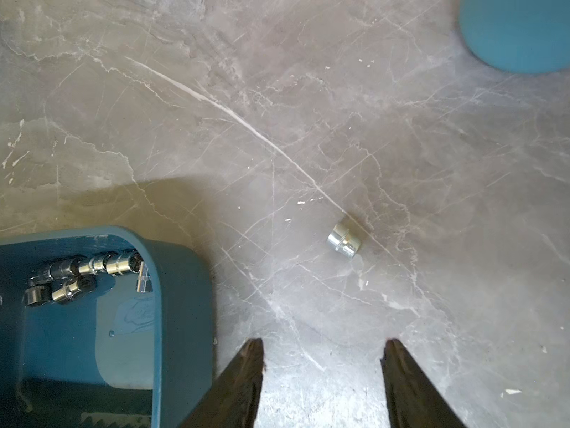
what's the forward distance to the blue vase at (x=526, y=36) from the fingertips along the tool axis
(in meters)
About 0.119 m.
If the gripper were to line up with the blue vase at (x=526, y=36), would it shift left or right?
Right.
